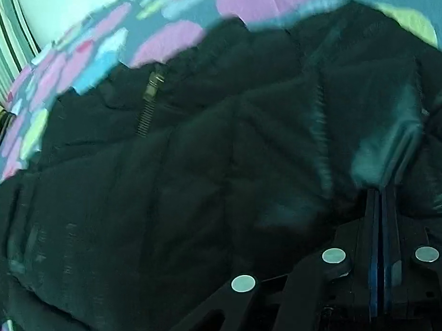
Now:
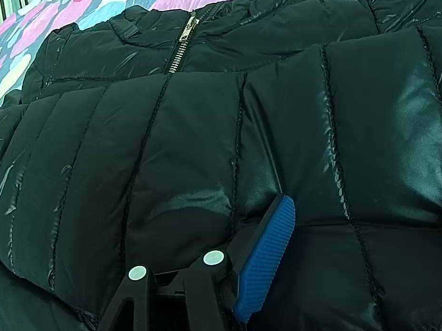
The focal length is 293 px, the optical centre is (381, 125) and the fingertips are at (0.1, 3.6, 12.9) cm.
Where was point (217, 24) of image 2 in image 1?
[168, 81]
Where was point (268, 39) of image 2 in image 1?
[203, 92]
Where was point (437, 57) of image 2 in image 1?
[330, 105]
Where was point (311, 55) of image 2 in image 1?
[215, 111]
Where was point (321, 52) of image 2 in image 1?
[230, 105]
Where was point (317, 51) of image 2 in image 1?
[226, 105]
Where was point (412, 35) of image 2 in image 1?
[309, 82]
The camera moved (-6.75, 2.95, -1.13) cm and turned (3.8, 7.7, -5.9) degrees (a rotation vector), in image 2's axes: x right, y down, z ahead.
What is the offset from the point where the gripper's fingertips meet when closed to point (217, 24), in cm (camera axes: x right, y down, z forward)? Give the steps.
In image 1: (168, 81)
Lens distortion: too large to triangulate
Depth by eye ~ 16.9 cm
Right of the camera ~ -11.3 cm
Down from the camera ~ -6.9 cm
Offset = (right, down, depth) - fingertips = (-11.3, -6.9, 16.9) - (0.1, 3.6, 12.9) = (-11.4, -10.5, 4.0) cm
Is that point where the fingertips would close? no
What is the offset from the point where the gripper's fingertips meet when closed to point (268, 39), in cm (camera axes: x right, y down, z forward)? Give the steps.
In image 1: (203, 92)
Lens distortion: too large to triangulate
Depth by eye ~ 16.2 cm
Right of the camera ~ -6.9 cm
Down from the camera ~ -5.2 cm
Offset = (right, down, depth) - fingertips = (-6.9, -5.2, 16.2) - (0.1, 3.6, 12.9) = (-7.0, -8.8, 3.3) cm
Is that point where the fingertips would close? no
